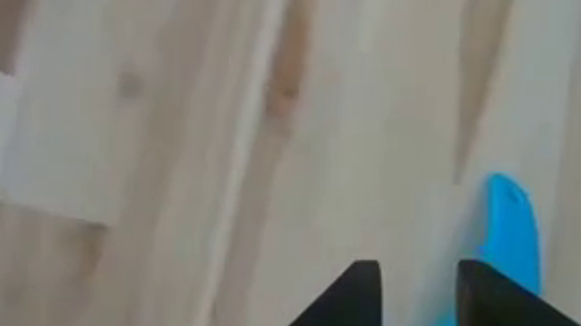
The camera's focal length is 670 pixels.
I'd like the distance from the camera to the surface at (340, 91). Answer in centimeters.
29.2
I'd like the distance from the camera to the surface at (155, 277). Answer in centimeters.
24.7
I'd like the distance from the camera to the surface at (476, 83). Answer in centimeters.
33.0
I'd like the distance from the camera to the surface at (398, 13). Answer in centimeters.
31.2
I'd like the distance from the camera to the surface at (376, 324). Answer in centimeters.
8.1
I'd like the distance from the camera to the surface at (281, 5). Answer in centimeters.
28.3
